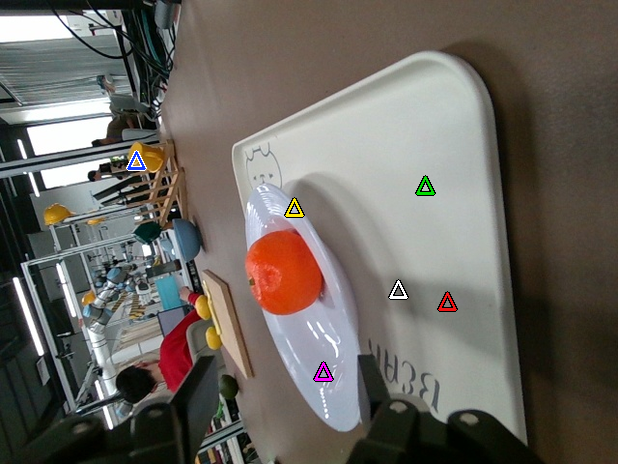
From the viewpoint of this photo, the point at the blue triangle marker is 104 centimeters away.
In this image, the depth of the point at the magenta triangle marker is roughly 34 centimeters.
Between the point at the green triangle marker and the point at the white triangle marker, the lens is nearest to the point at the green triangle marker.
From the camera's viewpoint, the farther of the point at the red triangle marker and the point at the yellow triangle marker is the point at the yellow triangle marker.
